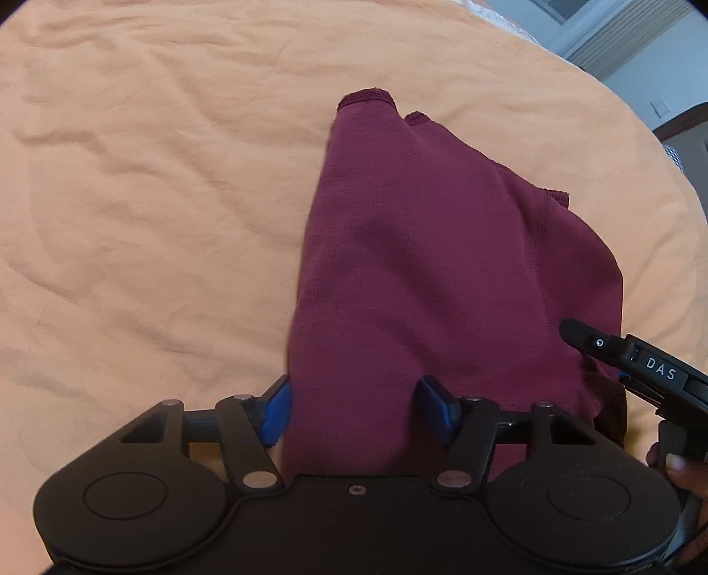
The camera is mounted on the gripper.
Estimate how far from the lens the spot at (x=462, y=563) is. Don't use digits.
Four centimetres

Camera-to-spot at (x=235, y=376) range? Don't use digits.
Fifteen centimetres

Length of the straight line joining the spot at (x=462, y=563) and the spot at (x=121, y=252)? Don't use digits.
Eighteen centimetres

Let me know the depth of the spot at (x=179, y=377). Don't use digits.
Fourteen centimetres

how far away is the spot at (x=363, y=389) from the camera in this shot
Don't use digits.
Fourteen centimetres

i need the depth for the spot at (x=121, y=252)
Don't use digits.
Fourteen centimetres

